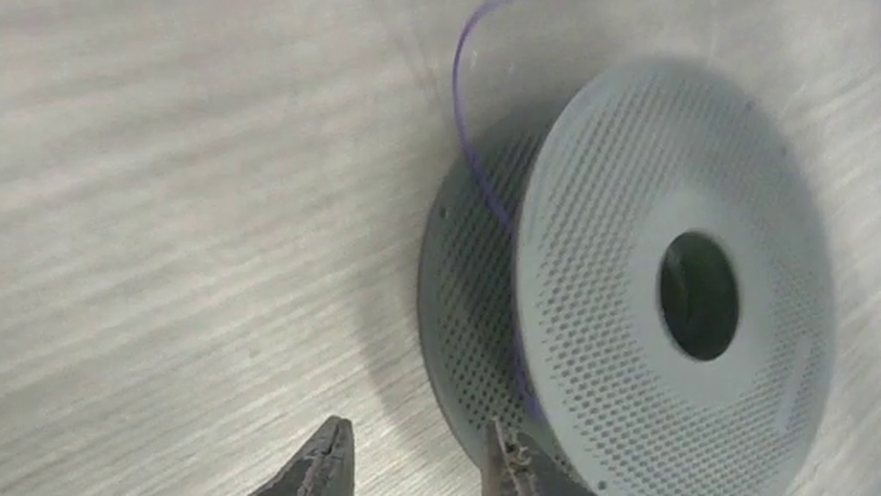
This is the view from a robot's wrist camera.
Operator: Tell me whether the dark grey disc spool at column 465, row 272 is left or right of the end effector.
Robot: Going by the photo, right.
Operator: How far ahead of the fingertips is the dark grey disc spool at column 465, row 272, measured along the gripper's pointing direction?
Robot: The dark grey disc spool at column 465, row 272: 14.8 cm.
